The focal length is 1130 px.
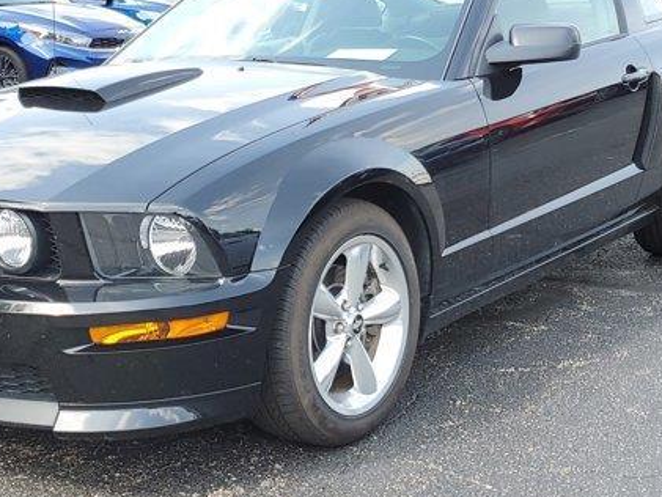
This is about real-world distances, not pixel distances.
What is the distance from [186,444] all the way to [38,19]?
337 inches

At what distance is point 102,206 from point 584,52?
235 centimetres

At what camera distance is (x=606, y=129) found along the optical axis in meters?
4.49

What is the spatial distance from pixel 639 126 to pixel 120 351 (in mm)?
2722

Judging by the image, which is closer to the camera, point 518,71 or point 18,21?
point 518,71

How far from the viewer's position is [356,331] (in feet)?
11.0

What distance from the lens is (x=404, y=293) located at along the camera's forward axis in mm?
3489

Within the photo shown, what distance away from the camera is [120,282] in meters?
2.88

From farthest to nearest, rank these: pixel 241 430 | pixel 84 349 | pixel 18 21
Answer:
pixel 18 21, pixel 241 430, pixel 84 349

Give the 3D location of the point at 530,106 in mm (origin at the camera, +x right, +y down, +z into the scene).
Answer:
(705, -503, 4034)

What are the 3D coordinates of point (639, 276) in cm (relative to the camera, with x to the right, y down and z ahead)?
(139, 12, 520)

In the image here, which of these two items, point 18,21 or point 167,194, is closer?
point 167,194

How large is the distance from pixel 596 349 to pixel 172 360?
1.91 m

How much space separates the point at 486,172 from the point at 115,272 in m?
1.45

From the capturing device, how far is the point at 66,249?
9.44 ft

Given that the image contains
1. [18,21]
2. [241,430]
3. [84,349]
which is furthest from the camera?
[18,21]

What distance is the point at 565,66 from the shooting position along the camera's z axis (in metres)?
4.30

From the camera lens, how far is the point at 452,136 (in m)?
3.67

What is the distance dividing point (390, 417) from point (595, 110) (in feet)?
5.19

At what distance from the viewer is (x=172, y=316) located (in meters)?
2.85

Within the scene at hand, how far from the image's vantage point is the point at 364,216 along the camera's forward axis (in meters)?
3.31

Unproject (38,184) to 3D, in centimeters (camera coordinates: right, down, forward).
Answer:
(-77, -17, 296)

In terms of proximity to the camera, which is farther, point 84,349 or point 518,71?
point 518,71
